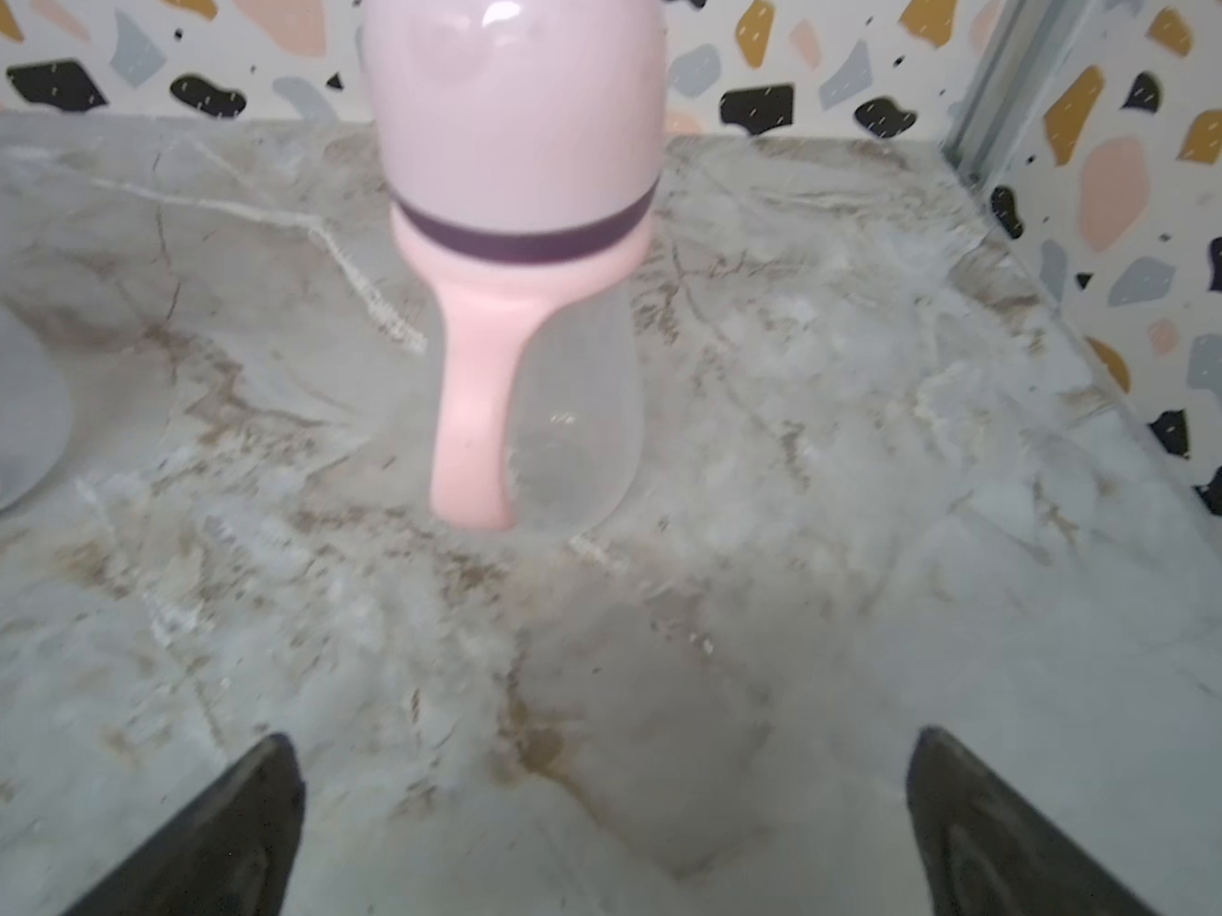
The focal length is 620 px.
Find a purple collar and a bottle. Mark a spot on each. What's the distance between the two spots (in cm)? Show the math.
Purple collar: at (569, 243), depth ≈ 13.8 cm
Bottle: at (514, 10), depth ≈ 11.0 cm
Difference in the image plane ≈ 3.3 cm
Depth difference = 13.8 - 11.0 = 2.8 cm
Total distance = √(difference in the image plane² + depth difference²) = √(3.3² + 2.8²) = 4.3 cm
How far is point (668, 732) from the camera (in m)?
0.198
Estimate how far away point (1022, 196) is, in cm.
45.4
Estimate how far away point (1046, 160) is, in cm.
43.0
